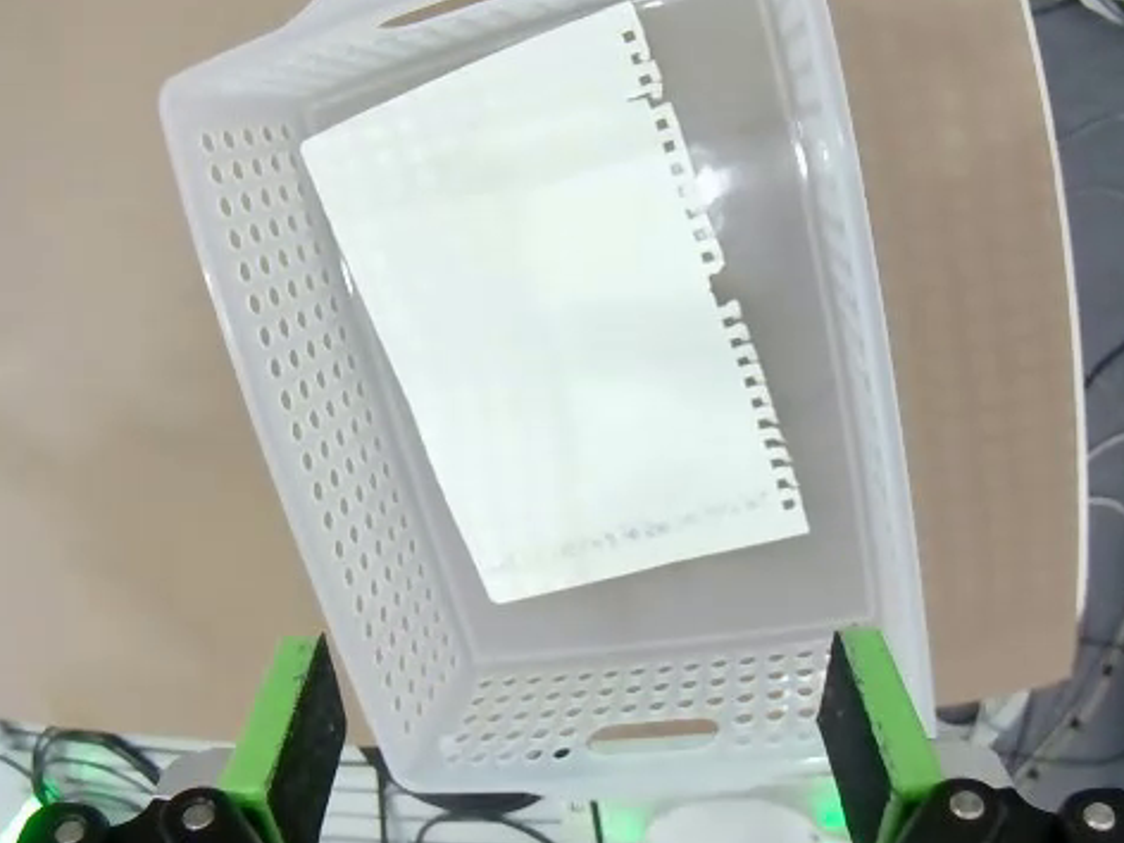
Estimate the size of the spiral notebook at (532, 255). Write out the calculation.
Actual size ≈ 21.2 cm
Edge pixels: (465, 68), (645, 567)
Apparent size = √((645 - 465)² + (567 - 68)²) = 530 px
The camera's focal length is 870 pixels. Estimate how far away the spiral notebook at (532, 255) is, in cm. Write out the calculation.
Distance from the camera = focal length × actual size / apparent size = 870 × 21.2 / 530 = 34.8 cm
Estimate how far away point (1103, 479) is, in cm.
113.5
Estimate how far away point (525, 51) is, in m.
0.30
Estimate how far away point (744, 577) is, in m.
0.35
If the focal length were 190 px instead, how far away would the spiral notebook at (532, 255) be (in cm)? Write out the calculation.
Distance from the camera = focal length × actual size / apparent size = 190 × 21.2 / 530 = 7.6 cm
